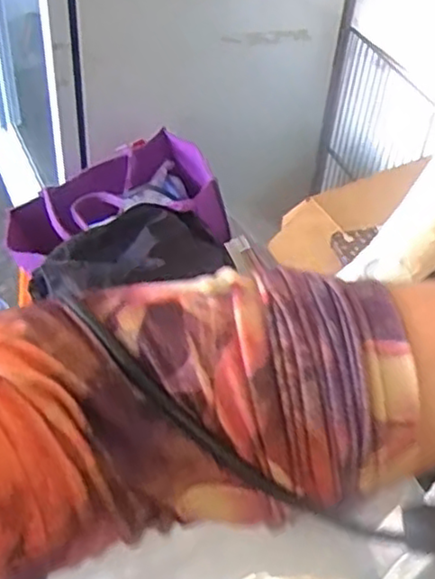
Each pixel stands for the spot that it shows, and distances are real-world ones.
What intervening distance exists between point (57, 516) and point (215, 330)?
0.077 meters

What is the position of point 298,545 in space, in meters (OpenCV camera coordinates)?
(0.068, 0.204, 0.593)

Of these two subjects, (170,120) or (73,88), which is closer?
(73,88)

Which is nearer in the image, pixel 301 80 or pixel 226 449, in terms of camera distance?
pixel 226 449

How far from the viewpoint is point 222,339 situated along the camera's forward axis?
238 millimetres

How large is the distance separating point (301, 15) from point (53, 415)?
43.63 inches

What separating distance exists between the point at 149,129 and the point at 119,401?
109.7 centimetres

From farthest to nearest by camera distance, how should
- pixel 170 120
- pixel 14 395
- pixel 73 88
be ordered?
pixel 170 120
pixel 73 88
pixel 14 395

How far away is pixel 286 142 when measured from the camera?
1.408 metres

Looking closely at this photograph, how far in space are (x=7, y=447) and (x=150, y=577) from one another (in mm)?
416

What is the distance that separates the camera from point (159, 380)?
0.778ft

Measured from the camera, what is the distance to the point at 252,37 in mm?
1176

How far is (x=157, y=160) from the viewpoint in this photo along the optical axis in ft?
3.857

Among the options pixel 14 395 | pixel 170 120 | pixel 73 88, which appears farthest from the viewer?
pixel 170 120

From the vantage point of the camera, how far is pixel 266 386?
230 millimetres

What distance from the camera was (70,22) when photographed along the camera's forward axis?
103.6cm

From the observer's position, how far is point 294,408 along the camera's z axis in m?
0.228

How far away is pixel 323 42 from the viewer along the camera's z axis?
1.240 metres

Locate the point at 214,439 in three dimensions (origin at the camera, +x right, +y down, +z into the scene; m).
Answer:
(0.000, 0.048, 0.238)

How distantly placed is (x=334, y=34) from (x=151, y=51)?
0.361 m

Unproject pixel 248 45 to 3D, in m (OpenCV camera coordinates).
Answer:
(0.055, -0.439, 1.164)

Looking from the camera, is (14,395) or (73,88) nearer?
(14,395)

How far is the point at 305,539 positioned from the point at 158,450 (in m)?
0.402
